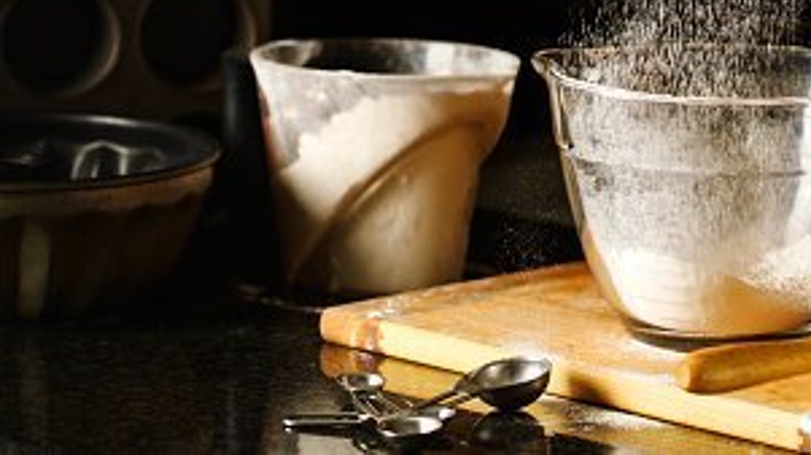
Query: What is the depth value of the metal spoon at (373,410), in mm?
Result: About 1633 mm.
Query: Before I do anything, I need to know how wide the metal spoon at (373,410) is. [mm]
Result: Probably around 29 mm.
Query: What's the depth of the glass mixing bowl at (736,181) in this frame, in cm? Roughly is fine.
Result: Roughly 169 cm.
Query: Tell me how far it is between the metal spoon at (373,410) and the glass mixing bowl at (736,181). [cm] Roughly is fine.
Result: Looks like 24 cm.
